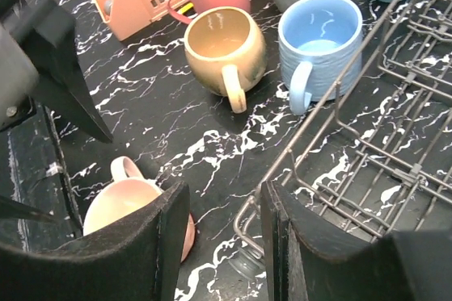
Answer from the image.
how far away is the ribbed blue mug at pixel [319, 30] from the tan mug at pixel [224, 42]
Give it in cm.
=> about 12.3cm
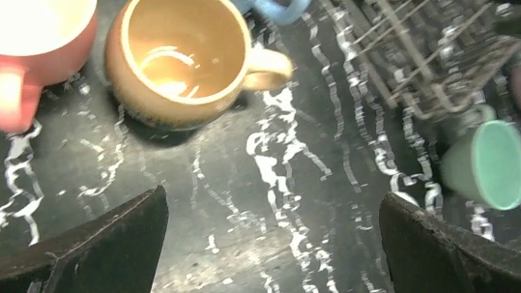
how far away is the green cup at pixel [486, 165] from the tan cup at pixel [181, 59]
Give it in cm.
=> about 35.9cm
